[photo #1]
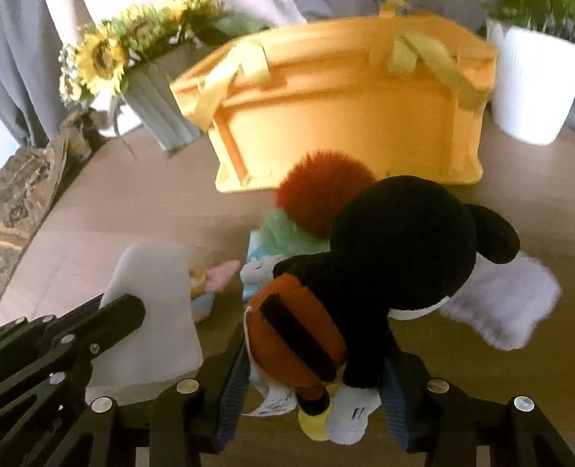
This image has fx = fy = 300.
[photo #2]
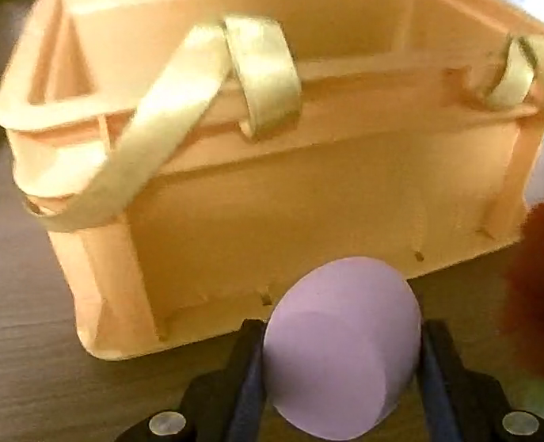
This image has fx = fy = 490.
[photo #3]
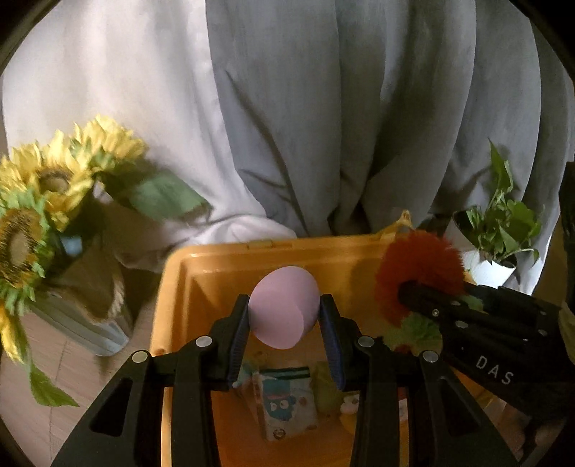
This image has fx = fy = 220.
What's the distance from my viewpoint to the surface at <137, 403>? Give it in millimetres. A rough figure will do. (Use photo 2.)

approximately 221 millimeters

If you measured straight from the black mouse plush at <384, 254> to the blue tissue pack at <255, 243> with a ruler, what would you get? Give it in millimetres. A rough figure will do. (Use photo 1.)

approximately 161 millimeters

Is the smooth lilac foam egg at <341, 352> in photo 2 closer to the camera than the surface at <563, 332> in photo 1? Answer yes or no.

yes

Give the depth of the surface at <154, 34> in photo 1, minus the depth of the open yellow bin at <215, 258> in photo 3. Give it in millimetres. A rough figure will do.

115 millimeters

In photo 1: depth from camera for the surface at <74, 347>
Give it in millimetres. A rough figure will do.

approximately 89 millimeters

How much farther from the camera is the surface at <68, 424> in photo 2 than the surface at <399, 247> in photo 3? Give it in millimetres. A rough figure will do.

61 millimeters

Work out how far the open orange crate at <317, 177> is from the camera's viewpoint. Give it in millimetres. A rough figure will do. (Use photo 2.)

approximately 212 millimeters

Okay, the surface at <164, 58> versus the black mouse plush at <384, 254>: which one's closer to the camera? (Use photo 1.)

the black mouse plush at <384, 254>

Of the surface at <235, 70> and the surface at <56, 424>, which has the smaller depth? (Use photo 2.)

the surface at <235, 70>

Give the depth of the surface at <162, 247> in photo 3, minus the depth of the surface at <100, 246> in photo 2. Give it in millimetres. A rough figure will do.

118 millimeters

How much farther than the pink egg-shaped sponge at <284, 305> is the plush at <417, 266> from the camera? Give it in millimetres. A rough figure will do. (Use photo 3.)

approximately 43 millimeters

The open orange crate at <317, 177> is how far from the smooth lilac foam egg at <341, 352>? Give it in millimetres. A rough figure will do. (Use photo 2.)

approximately 125 millimeters

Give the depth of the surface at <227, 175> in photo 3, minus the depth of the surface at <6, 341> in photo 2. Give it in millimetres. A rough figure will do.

47 millimeters

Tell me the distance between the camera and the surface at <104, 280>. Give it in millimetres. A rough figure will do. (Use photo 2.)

approximately 207 millimeters

